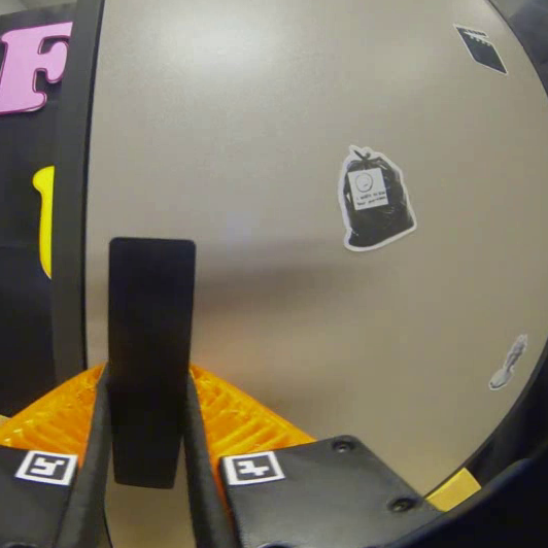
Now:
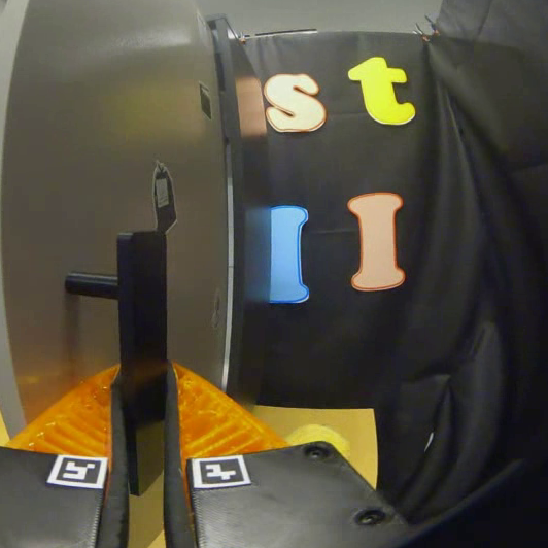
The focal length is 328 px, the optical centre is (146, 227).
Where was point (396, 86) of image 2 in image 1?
hidden
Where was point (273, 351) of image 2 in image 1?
hidden
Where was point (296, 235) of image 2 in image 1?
hidden
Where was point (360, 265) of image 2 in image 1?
hidden
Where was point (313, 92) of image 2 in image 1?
hidden
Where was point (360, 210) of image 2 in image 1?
hidden
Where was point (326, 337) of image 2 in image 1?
hidden
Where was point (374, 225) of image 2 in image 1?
hidden
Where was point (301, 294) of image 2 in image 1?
hidden
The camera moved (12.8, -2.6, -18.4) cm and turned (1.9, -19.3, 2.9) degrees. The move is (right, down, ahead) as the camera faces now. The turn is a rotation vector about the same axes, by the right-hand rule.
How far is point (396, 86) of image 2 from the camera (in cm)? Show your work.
Same point in image 1: hidden, so can't triangulate
Depth by eye ≈ 71.4 cm
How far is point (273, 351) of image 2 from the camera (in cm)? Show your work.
Same point in image 1: hidden, so can't triangulate
Depth by eye ≈ 84.0 cm
